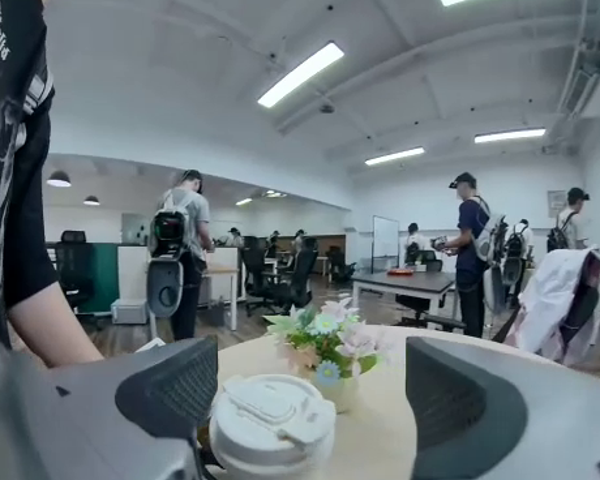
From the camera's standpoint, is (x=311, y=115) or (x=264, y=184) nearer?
(x=311, y=115)

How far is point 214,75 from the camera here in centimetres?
241.2

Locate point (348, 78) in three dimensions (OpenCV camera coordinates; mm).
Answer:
(703, -2380, 2377)

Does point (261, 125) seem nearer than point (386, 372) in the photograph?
No

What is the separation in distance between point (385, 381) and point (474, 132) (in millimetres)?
4617

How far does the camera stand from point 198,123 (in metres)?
2.852

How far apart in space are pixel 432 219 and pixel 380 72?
338.1 centimetres

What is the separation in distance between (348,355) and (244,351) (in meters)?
0.388

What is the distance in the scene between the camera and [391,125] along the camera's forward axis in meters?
3.264

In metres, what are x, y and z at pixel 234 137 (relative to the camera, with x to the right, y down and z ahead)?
(-1.221, -1.888, 3.308)

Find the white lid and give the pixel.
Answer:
(271,410)

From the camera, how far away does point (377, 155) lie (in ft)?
13.800

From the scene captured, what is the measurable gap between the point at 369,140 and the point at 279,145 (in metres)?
1.935

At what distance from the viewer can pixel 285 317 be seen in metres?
0.372

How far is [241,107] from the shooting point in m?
3.166

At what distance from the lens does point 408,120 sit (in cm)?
301.6

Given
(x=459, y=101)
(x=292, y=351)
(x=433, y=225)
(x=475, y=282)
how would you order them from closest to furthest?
(x=292, y=351) < (x=475, y=282) < (x=459, y=101) < (x=433, y=225)

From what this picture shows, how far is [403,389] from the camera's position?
1.121 ft
